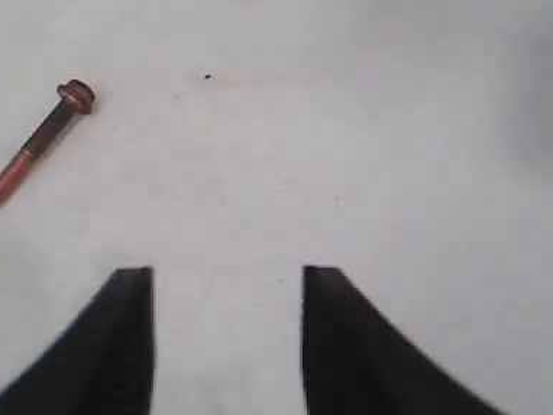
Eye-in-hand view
point <475, 414>/point <351, 5> farther from lens - point <351, 5>
less depth (point <453, 39> vs point <125, 242>) - point <125, 242>
lens-to-point <19, 182> distance - 34.8 centimetres
lens-to-point <222, 18> distance - 40.4 centimetres
depth reading for point <207, 198> - 35.4 centimetres
distance point <207, 198> to point <453, 39> - 17.3 centimetres
